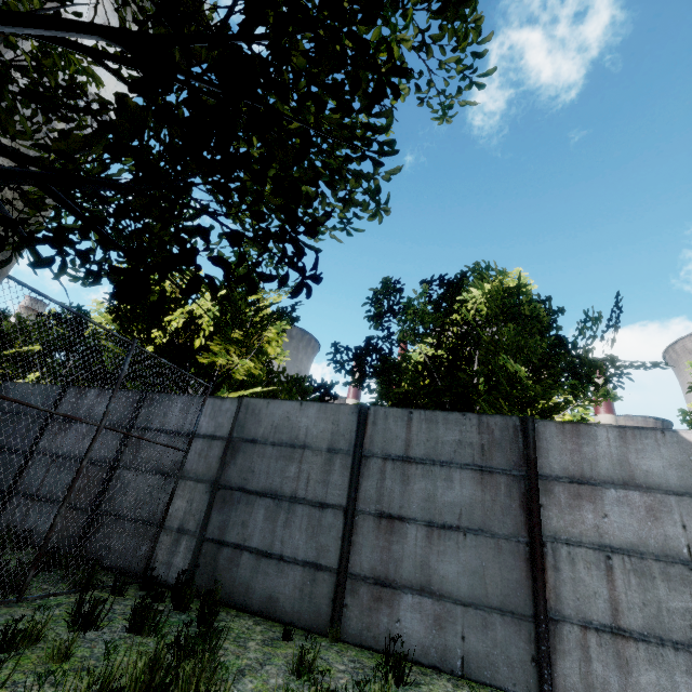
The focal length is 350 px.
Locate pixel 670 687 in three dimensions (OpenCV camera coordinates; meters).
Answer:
(3.97, 4.17, 4.23)

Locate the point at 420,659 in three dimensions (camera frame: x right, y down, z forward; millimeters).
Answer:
(1067, 4509, 4984)

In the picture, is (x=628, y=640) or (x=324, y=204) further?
(x=628, y=640)

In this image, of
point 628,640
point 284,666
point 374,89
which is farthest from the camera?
point 628,640

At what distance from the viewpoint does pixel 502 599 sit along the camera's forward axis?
197 inches

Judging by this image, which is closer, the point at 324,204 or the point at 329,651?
the point at 324,204

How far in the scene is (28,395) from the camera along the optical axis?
393 inches

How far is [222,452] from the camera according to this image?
7.41m

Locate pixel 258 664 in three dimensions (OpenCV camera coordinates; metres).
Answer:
(-1.05, 3.83, 4.16)

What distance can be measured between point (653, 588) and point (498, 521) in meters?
1.97

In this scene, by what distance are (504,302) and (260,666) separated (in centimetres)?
1119

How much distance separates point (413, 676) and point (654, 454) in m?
4.76

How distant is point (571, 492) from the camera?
5.39m

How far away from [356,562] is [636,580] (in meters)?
3.95

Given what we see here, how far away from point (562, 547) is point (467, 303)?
802cm

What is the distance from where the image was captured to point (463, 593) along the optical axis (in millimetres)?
5160

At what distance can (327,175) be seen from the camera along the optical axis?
12.3 feet

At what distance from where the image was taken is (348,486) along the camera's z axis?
6273 mm

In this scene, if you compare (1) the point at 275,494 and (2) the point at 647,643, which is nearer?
(2) the point at 647,643

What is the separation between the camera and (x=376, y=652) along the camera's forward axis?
5.16m

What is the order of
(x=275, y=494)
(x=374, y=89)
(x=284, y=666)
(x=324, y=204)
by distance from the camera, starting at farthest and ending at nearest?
(x=275, y=494), (x=284, y=666), (x=324, y=204), (x=374, y=89)

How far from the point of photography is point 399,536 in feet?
18.7

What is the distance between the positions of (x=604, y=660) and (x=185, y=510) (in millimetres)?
7124
